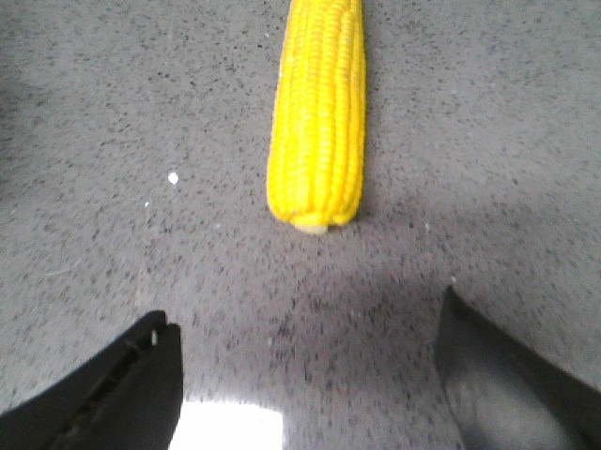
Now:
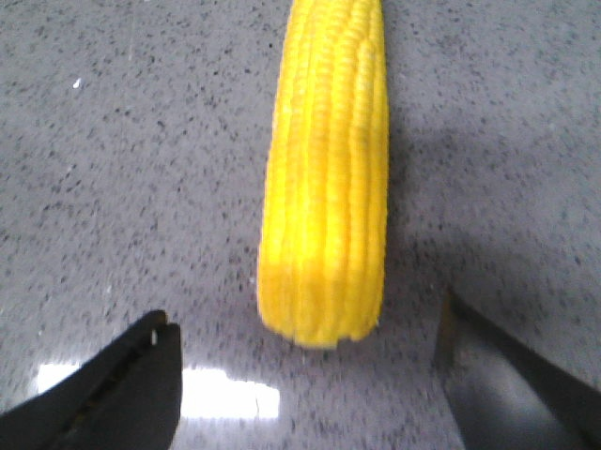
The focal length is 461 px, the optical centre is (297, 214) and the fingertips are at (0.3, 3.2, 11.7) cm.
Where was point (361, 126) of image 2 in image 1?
[344, 67]
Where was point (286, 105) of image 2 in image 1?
[289, 56]
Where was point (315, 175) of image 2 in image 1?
[310, 99]
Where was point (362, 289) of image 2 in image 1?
[344, 179]
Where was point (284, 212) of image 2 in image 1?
[287, 128]
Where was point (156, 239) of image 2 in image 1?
[187, 166]
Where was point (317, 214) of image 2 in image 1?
[312, 125]
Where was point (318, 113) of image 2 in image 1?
[313, 58]
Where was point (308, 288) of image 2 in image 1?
[305, 175]
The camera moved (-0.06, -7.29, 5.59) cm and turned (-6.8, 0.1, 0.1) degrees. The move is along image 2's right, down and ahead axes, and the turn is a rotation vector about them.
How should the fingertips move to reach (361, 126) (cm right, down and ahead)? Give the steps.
In image 1: (344, 67)
Lens distortion: small
With the camera's turn undone = (344, 67) rotated by (6.8, -0.1, -0.1) degrees = (345, 4)
Shift in y = 4 − 126 = -122 px
Pixels from centre = 4 − 214 = -210 px
Depth = (focal length × move down − pixels from centre × move ahead) / shift = (461 × (-7.29) − (-210) × 5.59) / (-122) = (-3360.69 − (-1173.9)) / (-122) = -2186.79 / (-122) = 17.9 cm
Right of the camera = (x − centre x) × depth / focal length = (361 − 297) × 17.9 / 461 = 2.5 cm
Down from the camera = (y − centre y) × depth / focal length = (126 − 214) × 17.9 / 461 = -3.4 cm
From the fingertips = (right, down, depth) − fingertips = (2.5, -3.4, 17.9) − (0.3, 3.2, 11.7) = (2.2, -6.6, 6.2) cm
Between the fingers? no
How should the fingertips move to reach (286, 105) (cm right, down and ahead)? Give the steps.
In image 1: (289, 56)
Lens distortion: small
With the camera's turn undone = (289, 56) rotated by (6.8, -0.1, -0.1) degrees = (287, -8)
Shift in y = -8 − 105 = -113 px
Pixels from centre = -8 − 214 = -222 px
Depth = (focal length × move down − pixels from centre × move ahead) / shift = (461 × (-7.29) − (-222) × 5.59) / (-113) = (-3360.69 − (-1240.98)) / (-113) = -2119.71 / (-113) = 18.8 cm
Right of the camera = (x − centre x) × depth / focal length = (286 − 297) × 18.8 / 461 = -0.4 cm
Down from the camera = (y − centre y) × depth / focal length = (105 − 214) × 18.8 / 461 = -4.4 cm
From the fingertips = (right, down, depth) − fingertips = (-0.4, -4.4, 18.8) − (0.3, 3.2, 11.7) = (-0.7, -7.6, 7.1) cm
Between the fingers? no
